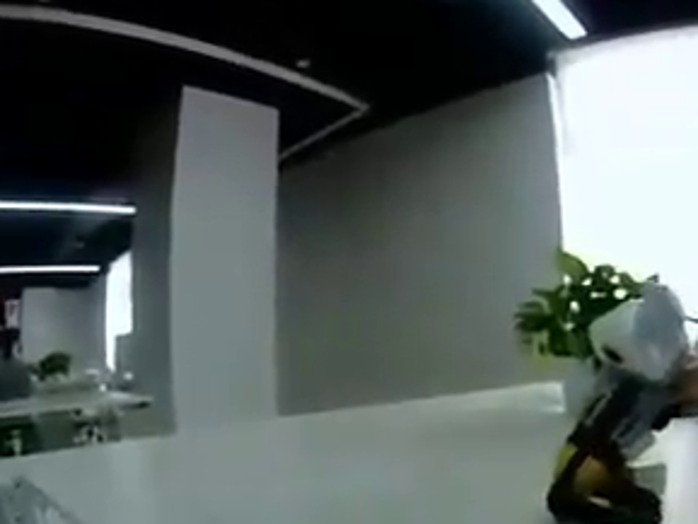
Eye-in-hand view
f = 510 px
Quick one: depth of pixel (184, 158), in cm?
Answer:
272.4 cm
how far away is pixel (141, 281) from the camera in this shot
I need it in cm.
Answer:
285.4 cm
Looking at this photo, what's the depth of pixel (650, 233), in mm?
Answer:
2150 mm
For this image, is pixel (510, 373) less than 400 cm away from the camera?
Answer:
yep
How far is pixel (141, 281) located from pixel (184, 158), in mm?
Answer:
755 mm
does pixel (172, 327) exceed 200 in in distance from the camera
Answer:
nope
